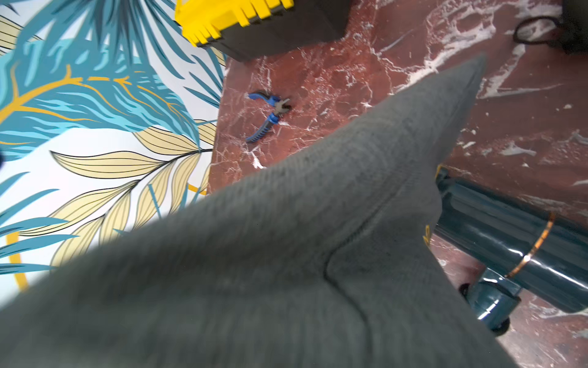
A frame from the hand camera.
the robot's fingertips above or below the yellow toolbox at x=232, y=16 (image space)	Below
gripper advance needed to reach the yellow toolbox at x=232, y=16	37.4 cm
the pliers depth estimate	45.8 cm
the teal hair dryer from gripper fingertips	20.5 cm
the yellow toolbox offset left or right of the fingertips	Left: 10.0 cm
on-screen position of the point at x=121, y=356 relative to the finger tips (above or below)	Below
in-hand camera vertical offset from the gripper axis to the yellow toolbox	Up: 16.6 cm
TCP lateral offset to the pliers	Left: 4.7 cm
